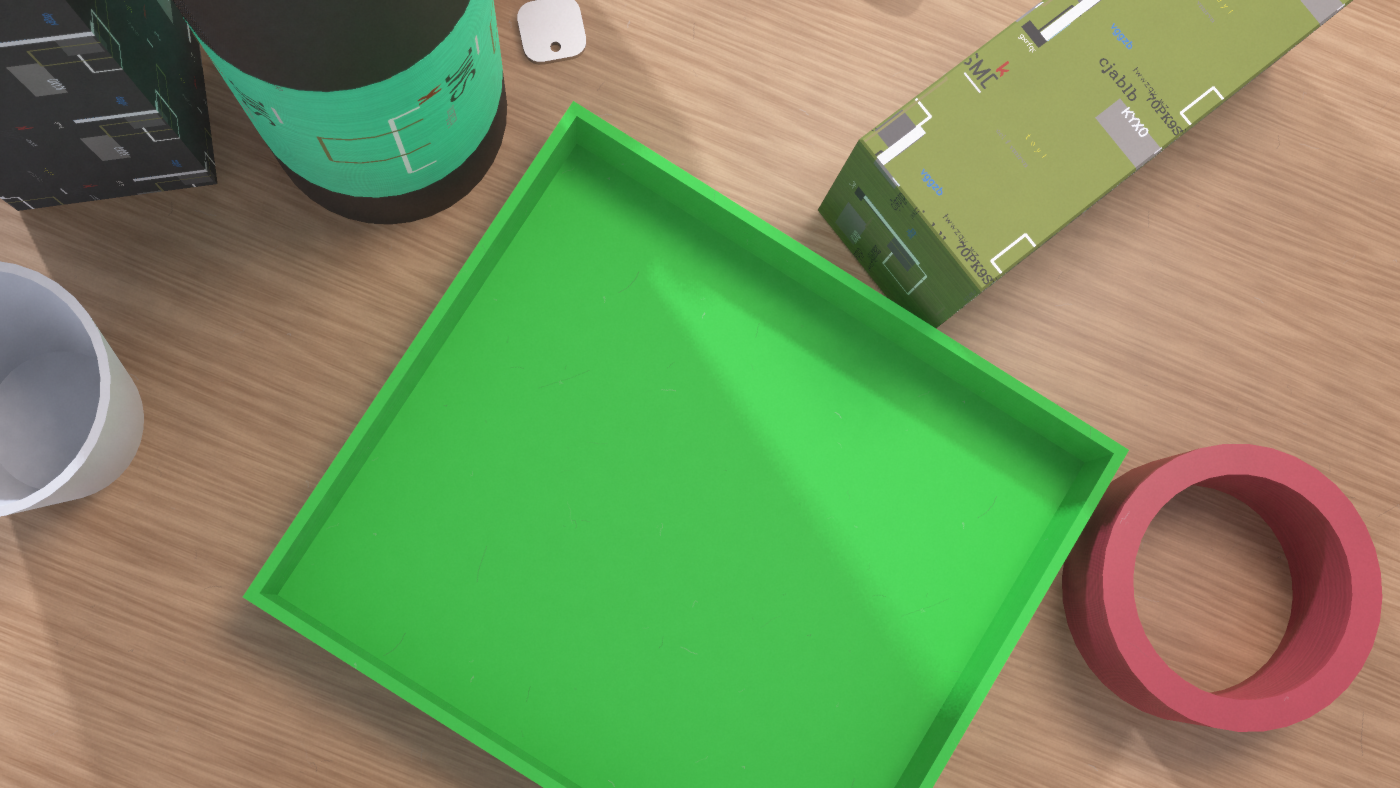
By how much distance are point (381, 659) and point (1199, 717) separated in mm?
280

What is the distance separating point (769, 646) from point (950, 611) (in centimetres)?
6.7

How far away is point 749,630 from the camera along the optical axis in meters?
0.596

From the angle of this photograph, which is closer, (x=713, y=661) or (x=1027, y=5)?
(x=713, y=661)

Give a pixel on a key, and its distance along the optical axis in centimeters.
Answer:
(551, 30), 62.0 centimeters

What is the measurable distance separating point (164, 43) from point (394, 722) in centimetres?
24.3

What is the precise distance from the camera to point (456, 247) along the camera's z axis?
0.610 meters

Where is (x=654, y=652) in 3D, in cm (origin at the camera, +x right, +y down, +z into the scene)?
(-1.6, 9.2, 59.3)

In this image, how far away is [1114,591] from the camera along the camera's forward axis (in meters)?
0.562

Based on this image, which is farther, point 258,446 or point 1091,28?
point 258,446

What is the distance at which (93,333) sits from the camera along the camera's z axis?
510 mm

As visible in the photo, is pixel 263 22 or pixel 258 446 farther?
pixel 258 446

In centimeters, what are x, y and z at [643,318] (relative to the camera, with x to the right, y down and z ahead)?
(-2.1, -2.7, 60.8)

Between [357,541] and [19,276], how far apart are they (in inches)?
5.78

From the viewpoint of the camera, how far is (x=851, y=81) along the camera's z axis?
0.629 meters

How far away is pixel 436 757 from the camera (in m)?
0.585

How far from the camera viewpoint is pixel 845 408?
1.999 ft

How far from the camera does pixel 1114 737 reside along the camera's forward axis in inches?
23.75
